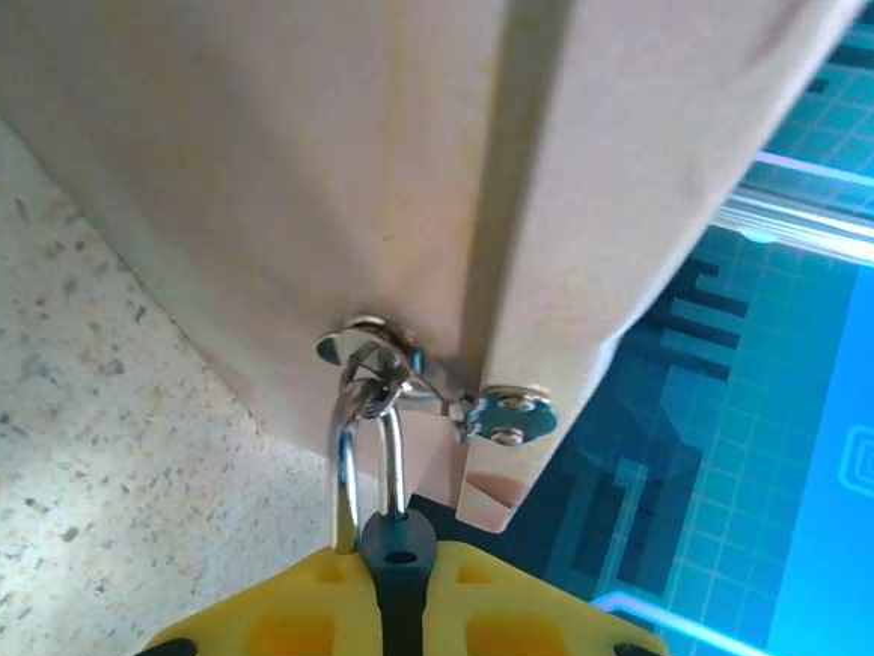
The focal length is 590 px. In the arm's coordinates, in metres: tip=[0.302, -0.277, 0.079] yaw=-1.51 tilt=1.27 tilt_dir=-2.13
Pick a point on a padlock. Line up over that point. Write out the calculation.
Padlock: pixel (395, 545)
Spot straight below the gripper: (50, 431)
Offset right in the picture ≈ 0.002 m
Offset up in the picture ≈ 0.014 m, ignoring height (the point only appears below the landing spot because of the viewpoint)
Picture right, in the arm's axes = (cos(yaw), sin(yaw)) = (cos(-1.51), sin(-1.51)) = (0.061, -0.998)
Picture up, in the arm's axes = (-sin(yaw), cos(yaw)) = (0.998, 0.061)
Move = offset right * picture right + offset up * picture up = 0.002 * (0.061, -0.998) + 0.014 * (0.998, 0.061) = (0.014, -0.001) m
Target = tip + move = (0.302, -0.277) + (0.014, -0.001) = (0.316, -0.278) m
Length of the move = sqrt(0.014^2 + (-0.001)^2) = 0.014 m
Lined up before moving (within 0.02 m)? 0.014 < 0.02, so yes
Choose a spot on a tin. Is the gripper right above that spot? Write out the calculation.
Tin: pixel (291, 181)
Spot straight below the gripper: (50, 431)
Offset right in the picture ≈ 0.027 m
Offset up in the picture ≈ 0.051 m
Picture right, in the arm's axes = (cos(yaw), sin(yaw)) = (cos(-1.51), sin(-1.51)) = (0.061, -0.998)
Picture up, in the arm's axes = (-sin(yaw), cos(yaw)) = (0.998, 0.061)
Move = offset right * picture right + offset up * picture up = 0.027 * (0.061, -0.998) + 0.051 * (0.998, 0.061) = (0.053, -0.024) m
Target = tip + move = (0.302, -0.277) + (0.053, -0.024) = (0.355, -0.301) m
Length of the move = sqrt(0.053^2 + (-0.024)^2) = 0.058 m
Lined up (within 0.02 m)? 0.058 >= 0.02, so no
